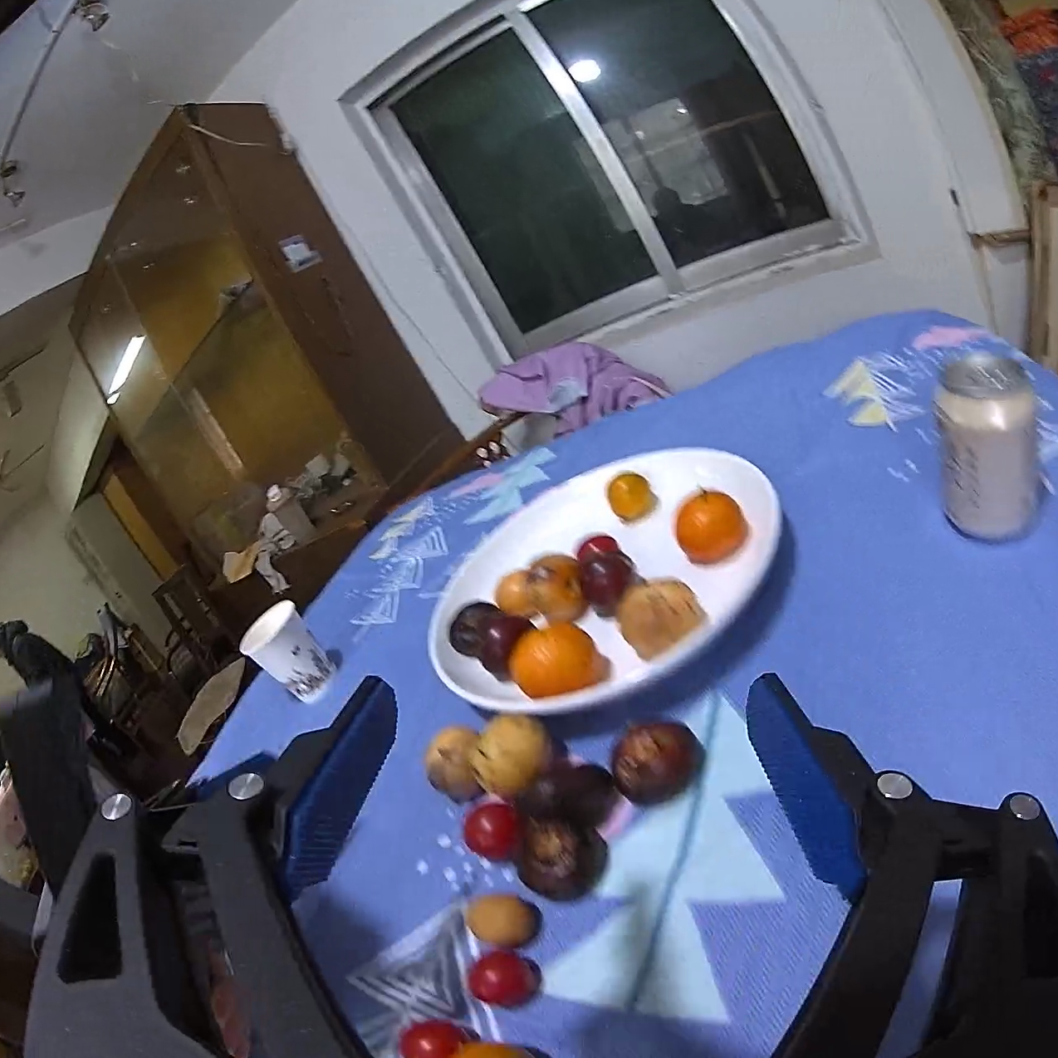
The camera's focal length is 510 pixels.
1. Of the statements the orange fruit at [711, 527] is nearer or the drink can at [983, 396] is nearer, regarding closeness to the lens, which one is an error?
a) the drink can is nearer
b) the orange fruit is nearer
b) the orange fruit is nearer
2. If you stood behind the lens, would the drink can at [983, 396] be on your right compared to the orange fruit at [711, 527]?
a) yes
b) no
a) yes
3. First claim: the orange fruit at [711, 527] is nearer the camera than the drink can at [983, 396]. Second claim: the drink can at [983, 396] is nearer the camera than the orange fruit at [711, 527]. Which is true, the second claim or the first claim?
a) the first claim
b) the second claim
b) the second claim
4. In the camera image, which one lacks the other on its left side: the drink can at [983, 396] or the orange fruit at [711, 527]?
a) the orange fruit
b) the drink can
a) the orange fruit
